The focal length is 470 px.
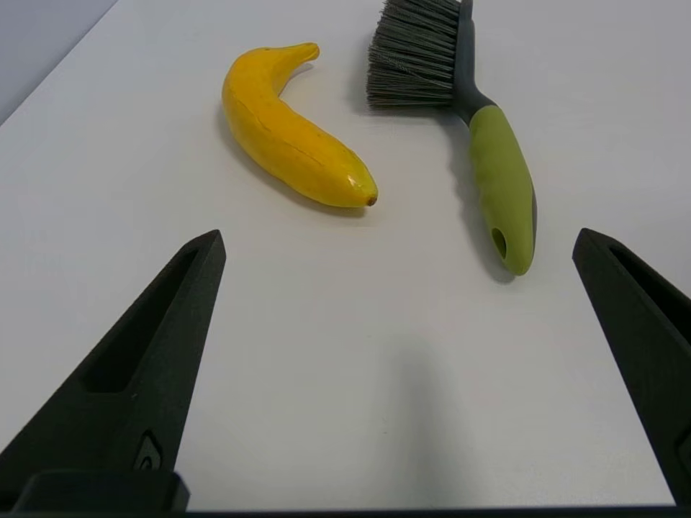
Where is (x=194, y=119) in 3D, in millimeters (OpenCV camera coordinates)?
(-107, -100, 337)

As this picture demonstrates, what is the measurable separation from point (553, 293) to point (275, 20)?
15.43 inches

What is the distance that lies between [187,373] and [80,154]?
0.277m

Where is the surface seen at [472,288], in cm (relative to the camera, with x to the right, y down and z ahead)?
(6.0, 1.4, 21.6)

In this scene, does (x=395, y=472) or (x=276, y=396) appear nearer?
(x=395, y=472)

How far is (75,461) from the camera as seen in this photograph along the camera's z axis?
6.4 cm

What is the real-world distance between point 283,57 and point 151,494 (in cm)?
33.3

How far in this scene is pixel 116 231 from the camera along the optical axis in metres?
0.259

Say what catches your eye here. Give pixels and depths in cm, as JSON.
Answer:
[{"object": "brush", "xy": [490, 137], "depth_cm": 25.2}, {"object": "banana", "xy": [296, 133], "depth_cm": 26.2}]

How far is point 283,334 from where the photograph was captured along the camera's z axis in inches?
8.10

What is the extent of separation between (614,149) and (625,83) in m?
0.093

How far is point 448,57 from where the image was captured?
0.308m

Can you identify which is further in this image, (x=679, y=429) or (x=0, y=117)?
(x=0, y=117)

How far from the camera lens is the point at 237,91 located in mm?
295

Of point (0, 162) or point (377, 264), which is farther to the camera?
point (0, 162)

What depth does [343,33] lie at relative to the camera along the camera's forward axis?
428mm

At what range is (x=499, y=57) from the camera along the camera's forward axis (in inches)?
14.84

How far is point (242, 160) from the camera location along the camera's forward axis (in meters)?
0.298
